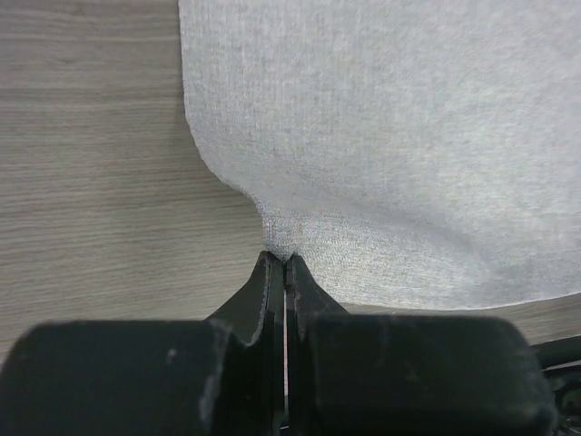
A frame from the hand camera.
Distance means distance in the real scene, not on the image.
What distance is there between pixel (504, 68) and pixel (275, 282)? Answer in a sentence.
The real-world distance between pixel (504, 68) and pixel (275, 282) is approximately 26.4 centimeters.
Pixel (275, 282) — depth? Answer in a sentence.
In camera coordinates, pixel (275, 282) has a depth of 11.6 centimeters.
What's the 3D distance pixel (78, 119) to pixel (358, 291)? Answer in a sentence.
Measured in 3D, the distance from pixel (78, 119) to pixel (358, 291) is 21.0 centimeters.
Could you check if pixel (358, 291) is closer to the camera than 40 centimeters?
Yes.
